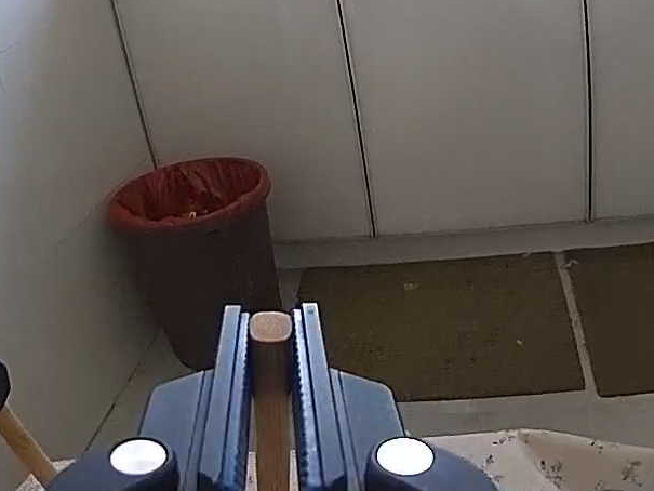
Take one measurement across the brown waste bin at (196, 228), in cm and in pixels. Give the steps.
True size ≈ 23.0 cm
Edges: (141, 287), (270, 229)
Apparent size = √((270 - 141)² + (287 - 229)²) = 141 px
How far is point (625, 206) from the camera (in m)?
1.096
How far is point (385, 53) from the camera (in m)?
1.084
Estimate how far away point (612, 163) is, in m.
1.068
